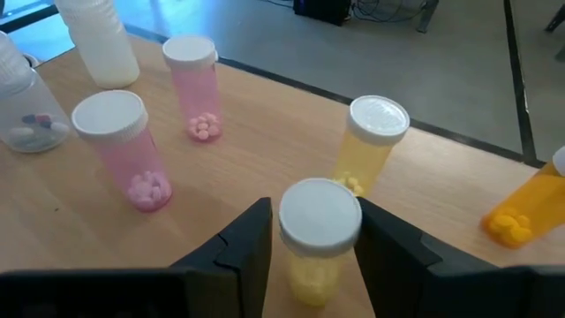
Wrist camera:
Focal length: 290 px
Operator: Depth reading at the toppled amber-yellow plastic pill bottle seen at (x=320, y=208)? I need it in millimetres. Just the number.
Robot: 87
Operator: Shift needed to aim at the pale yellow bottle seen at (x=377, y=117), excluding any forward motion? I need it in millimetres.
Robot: 27 to the right; 30 up
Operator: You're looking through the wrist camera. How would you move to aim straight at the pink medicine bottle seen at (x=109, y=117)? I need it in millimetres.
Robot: 80 to the left; 32 up
